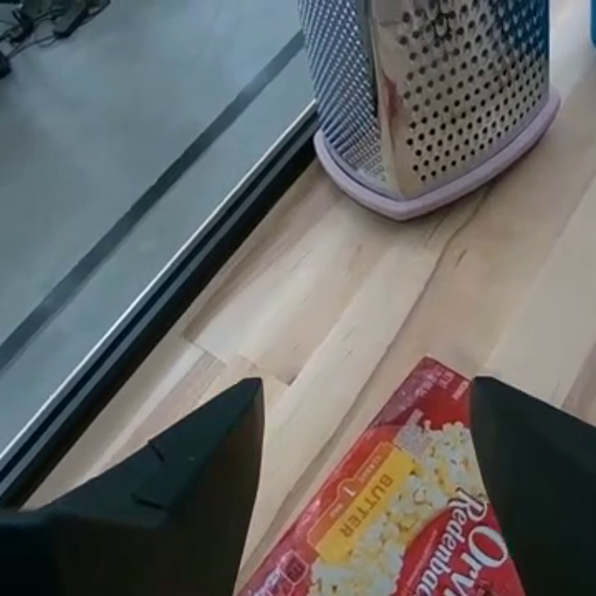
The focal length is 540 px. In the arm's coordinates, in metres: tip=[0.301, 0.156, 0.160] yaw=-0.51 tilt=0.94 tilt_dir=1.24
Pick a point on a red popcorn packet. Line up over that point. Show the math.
Red popcorn packet: at (393, 505)
Spot straight below the gripper: (432, 530)
Error right in the image ≈ -0.017 m
Error up in the image ≈ 0.012 m
Image right, in the arm's axes = (cos(yaw), sin(yaw)) = (cos(-0.51), sin(-0.51)) = (0.873, -0.488)
Image up, in the arm's axes = (-sin(yaw), cos(yaw)) = (0.488, 0.873)
Move = error right · image right + error up · image up = -0.017 · (0.873, -0.488) + 0.012 · (0.488, 0.873) = (-0.009, 0.019) m
Goal = tip + move = (0.301, 0.156) + (-0.009, 0.019) = (0.292, 0.175) m
Length of the move = √((-0.009)² + 0.019²) = 0.021 m
Lined up already (within 0.02 m)? 0.021 ≥ 0.02, so no
